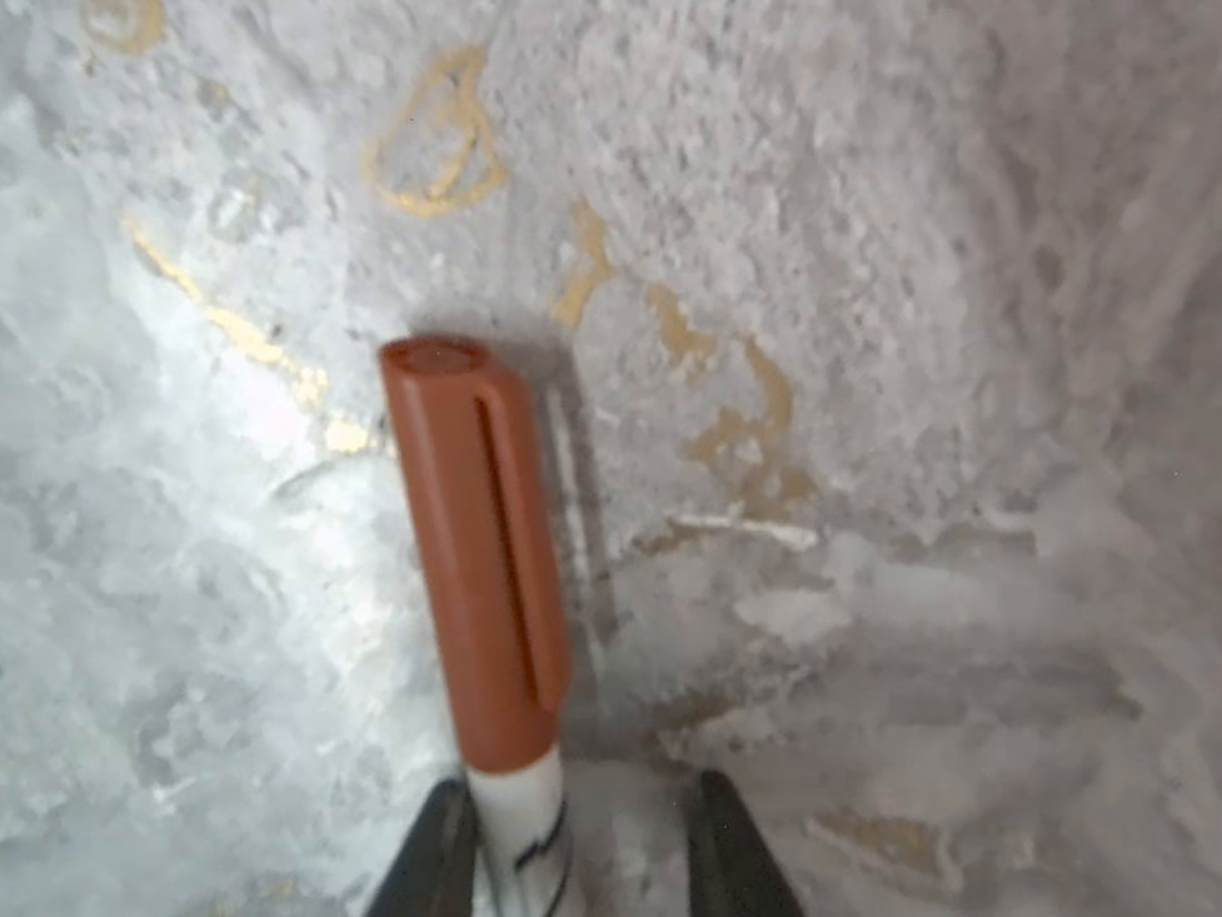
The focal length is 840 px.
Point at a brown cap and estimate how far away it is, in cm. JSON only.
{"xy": [473, 464], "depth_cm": 7.6}
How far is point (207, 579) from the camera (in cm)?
9.4
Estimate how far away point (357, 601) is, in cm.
9.3
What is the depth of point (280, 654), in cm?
9.5
